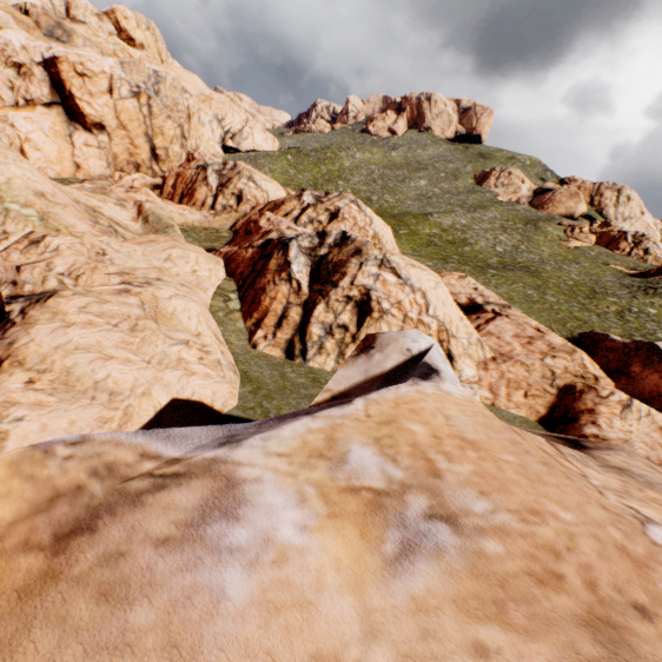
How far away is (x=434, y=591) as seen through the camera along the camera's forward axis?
8.98 ft

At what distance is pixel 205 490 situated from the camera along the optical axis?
320 cm

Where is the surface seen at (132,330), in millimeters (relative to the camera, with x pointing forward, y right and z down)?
(13219, -7159, -32)

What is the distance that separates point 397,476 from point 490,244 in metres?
58.4

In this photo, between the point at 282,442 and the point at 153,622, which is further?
the point at 282,442

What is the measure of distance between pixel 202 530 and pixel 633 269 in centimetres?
7018

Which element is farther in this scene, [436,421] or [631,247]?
[631,247]

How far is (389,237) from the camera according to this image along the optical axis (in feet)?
112

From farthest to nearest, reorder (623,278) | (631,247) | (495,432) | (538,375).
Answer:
(631,247), (623,278), (538,375), (495,432)

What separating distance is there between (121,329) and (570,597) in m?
13.8

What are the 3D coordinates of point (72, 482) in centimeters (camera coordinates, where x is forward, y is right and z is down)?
(292, -207, 121)

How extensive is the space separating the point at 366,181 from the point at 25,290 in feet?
236

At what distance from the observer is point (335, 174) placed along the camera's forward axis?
75.1m

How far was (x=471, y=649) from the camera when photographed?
2.50 meters

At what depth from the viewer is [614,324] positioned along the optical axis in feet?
113

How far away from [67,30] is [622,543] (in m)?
80.6

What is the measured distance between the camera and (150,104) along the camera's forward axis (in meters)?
53.1

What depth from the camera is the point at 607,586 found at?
3.18 metres

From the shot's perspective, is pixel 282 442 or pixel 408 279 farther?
pixel 408 279

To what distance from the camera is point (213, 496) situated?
315 cm

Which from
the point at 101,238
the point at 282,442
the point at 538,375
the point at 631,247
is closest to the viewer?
the point at 282,442

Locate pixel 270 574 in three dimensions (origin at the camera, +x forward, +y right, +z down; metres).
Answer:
(2.62, -0.43, 1.69)

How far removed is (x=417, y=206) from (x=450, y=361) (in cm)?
5428
